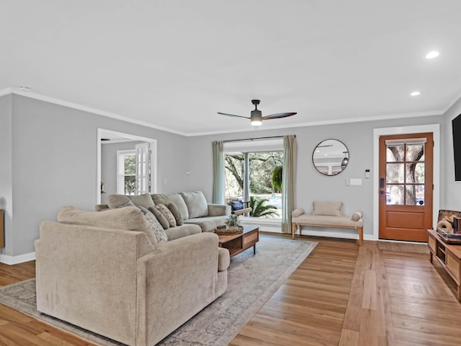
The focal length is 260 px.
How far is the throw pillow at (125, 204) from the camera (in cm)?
371.5
